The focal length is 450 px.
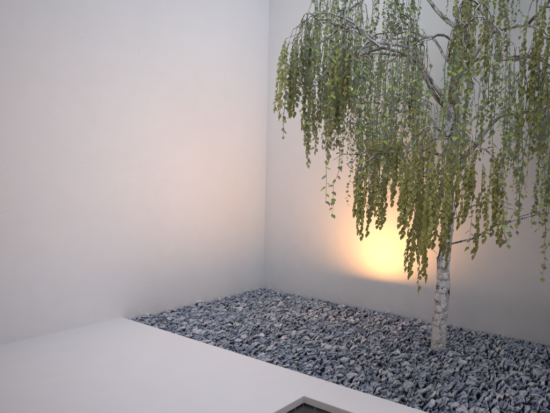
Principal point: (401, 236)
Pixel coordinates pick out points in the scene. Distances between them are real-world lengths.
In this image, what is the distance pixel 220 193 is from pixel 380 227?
8.34 feet

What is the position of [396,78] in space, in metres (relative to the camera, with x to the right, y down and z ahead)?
(-0.05, -0.97, 2.78)

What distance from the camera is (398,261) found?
4.03 metres

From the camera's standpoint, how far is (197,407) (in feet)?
7.36

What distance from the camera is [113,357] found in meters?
2.83

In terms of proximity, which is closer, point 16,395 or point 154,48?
point 16,395

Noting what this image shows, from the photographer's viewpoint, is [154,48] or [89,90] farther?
[154,48]

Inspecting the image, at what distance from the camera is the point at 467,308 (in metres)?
3.73

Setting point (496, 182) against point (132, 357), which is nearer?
point (496, 182)

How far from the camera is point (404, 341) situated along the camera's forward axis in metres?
3.42

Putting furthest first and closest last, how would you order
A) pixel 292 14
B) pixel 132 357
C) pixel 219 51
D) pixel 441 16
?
pixel 292 14
pixel 219 51
pixel 441 16
pixel 132 357

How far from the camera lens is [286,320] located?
3.80 m

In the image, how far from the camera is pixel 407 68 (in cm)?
223

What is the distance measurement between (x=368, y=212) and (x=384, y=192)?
0.61 feet

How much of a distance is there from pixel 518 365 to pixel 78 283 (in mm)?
3227

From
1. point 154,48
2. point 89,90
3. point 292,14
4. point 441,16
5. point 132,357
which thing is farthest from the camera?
point 292,14

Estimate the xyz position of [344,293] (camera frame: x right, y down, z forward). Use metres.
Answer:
(-0.55, 0.55, 4.36)

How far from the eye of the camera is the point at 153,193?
3744mm

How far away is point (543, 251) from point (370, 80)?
60.4 inches

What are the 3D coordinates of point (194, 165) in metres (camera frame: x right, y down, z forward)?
(-1.87, -0.64, 4.04)

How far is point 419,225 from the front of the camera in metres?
2.20

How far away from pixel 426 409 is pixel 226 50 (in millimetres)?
3690

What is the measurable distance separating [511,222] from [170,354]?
254cm
